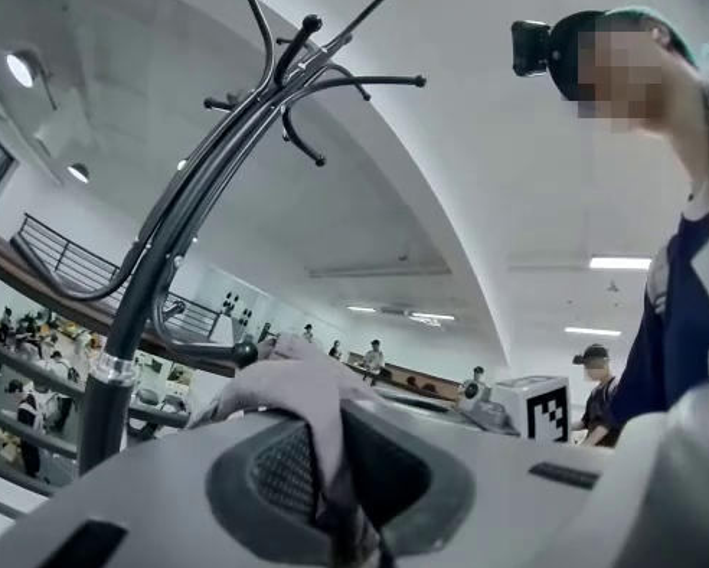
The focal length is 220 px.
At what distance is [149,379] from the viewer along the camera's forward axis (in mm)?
4292

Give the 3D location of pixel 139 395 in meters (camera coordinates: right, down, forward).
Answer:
(-4.918, 2.560, 3.241)

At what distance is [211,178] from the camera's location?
0.19m

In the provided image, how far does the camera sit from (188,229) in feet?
0.57

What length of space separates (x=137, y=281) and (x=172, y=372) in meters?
6.93

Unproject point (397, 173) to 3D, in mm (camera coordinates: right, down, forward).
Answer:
(267, -673, 1263)

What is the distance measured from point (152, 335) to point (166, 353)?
0.06 m

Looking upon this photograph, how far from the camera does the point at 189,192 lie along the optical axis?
0.17 m

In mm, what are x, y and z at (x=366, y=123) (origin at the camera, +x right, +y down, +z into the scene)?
(79, -830, 995)

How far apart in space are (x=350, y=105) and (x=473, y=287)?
2.03 meters

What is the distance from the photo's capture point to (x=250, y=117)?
0.22 meters

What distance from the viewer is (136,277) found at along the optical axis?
5.44 inches

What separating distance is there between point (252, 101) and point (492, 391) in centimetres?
43.4

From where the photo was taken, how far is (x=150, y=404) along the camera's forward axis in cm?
319.8

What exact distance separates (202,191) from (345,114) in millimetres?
1115

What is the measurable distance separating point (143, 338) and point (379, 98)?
135.5cm

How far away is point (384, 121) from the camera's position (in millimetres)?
962

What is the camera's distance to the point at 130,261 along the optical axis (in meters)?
0.14
